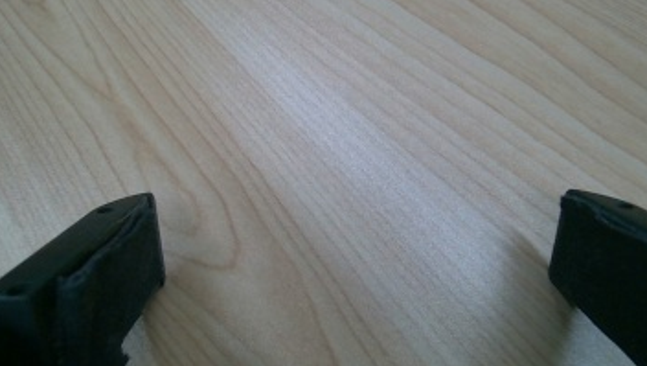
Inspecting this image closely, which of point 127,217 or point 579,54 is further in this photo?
point 579,54

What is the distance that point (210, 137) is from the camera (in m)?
0.11

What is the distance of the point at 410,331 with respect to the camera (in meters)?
0.09

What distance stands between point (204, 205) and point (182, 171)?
12 mm

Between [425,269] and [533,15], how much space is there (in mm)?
99

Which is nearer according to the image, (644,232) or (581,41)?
(644,232)

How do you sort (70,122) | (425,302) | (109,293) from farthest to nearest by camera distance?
(70,122)
(425,302)
(109,293)

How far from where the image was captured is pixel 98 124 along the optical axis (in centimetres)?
11.4

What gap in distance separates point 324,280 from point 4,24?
137 mm

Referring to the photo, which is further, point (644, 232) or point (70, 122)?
point (70, 122)

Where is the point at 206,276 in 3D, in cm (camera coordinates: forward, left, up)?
(9.5, 2.8, -2.2)

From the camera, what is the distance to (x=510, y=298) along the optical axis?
0.09 metres

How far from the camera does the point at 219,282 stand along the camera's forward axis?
0.10m

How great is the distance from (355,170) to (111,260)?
0.07 m

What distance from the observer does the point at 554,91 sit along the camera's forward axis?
0.12 meters

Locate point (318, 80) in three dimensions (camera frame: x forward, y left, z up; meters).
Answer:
(0.122, 0.001, 0.032)

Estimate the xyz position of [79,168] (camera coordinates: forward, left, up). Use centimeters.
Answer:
(10.8, 6.6, 0.4)

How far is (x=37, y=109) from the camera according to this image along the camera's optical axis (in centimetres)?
11.6

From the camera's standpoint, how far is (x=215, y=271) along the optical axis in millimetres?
96

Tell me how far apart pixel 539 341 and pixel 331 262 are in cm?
5.0

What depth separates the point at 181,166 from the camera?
10.8 centimetres

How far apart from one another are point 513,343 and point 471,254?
21mm

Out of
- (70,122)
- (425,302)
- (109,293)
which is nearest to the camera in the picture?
(109,293)
